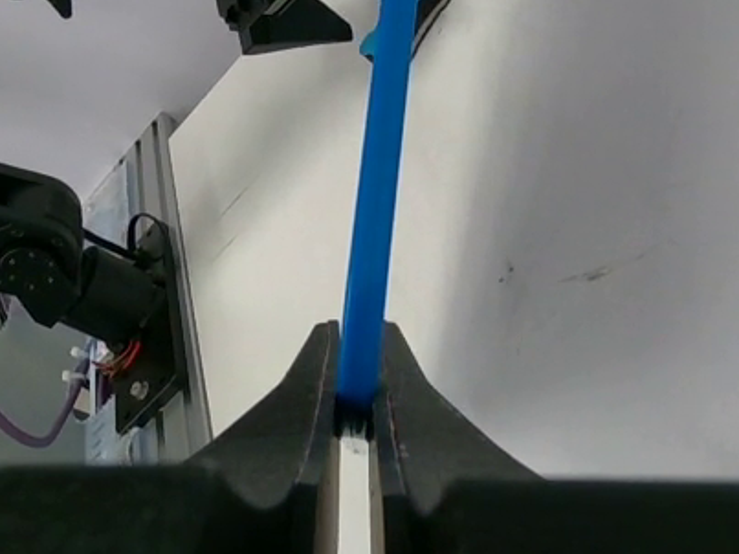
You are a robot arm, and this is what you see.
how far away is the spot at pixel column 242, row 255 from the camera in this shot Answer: 51.5 centimetres
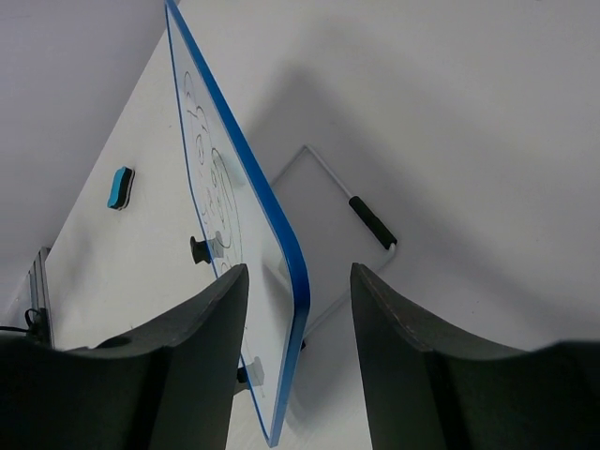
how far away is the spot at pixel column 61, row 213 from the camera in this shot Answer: 86.6 centimetres
